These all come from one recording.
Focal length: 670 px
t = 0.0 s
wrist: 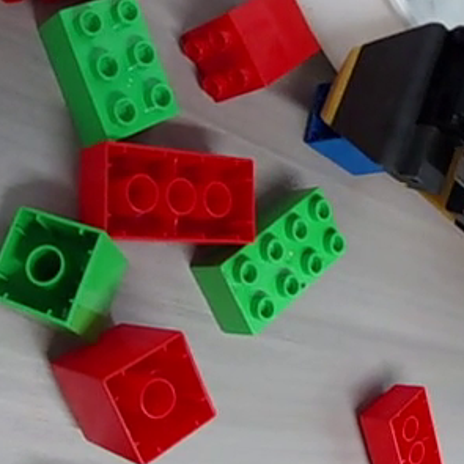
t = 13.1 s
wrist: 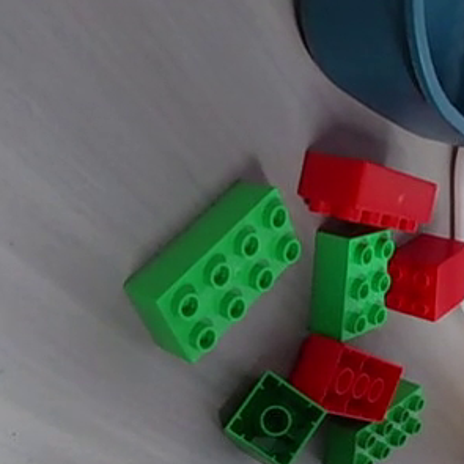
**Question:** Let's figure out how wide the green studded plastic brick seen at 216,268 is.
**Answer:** 37mm

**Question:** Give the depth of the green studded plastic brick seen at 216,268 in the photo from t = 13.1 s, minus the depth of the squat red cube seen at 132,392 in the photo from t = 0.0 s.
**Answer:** 32mm

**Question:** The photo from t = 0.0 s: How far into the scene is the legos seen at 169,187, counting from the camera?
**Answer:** 230mm

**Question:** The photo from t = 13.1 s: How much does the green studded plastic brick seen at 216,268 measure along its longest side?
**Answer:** 68mm

